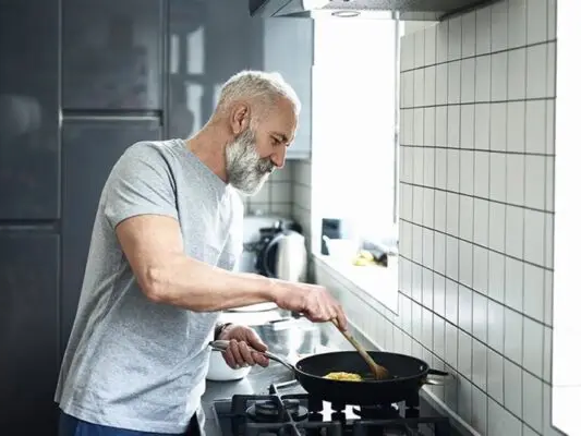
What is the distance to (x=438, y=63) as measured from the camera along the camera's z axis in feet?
7.36

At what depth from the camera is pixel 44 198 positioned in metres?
3.64

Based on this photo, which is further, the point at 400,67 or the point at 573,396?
the point at 400,67

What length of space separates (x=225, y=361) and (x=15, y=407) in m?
1.50

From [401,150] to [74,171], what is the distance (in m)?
1.52

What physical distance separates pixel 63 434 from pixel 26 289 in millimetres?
1482

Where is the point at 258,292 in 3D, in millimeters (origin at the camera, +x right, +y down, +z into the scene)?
(-61, 145, 1993)

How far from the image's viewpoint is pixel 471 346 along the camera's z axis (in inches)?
80.8

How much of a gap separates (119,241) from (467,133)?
734 mm

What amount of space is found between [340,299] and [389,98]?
2.78ft

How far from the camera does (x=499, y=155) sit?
1.88 metres

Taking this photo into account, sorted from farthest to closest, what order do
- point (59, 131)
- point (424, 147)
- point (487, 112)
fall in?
point (59, 131) → point (424, 147) → point (487, 112)

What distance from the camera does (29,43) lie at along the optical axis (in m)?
3.59

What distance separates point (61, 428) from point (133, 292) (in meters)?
0.38

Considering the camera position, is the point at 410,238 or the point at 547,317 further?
the point at 410,238

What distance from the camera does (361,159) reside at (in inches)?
149

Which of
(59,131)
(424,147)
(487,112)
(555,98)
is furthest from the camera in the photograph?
(59,131)

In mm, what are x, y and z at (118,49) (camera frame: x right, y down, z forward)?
(-607, -594, 3638)

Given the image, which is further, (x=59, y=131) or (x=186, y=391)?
(x=59, y=131)

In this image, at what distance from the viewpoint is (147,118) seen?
12.1ft

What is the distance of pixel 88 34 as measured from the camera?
11.9ft

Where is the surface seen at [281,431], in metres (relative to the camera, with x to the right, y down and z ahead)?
(-0.02, 0.42, 2.04)

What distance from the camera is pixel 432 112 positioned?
229 cm
